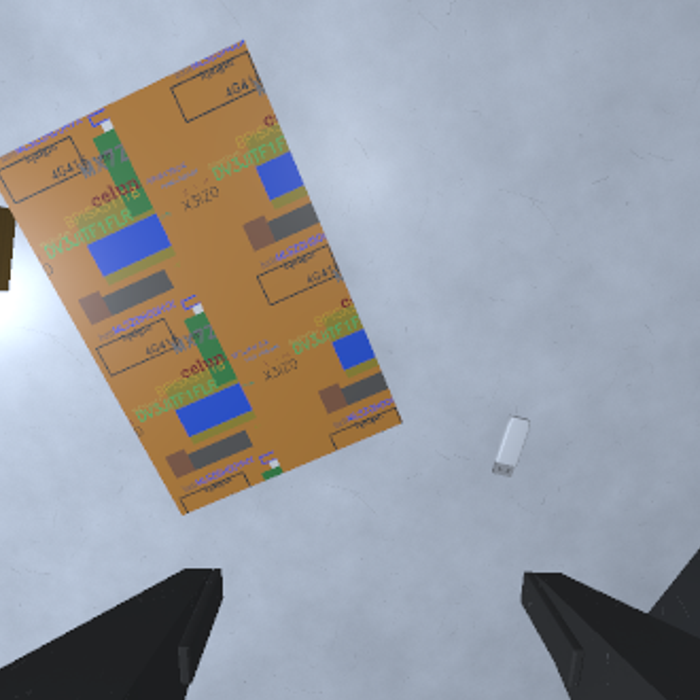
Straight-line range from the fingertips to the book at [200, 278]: 217 millimetres.
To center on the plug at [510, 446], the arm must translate right.
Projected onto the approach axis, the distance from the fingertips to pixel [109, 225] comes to 180 millimetres.
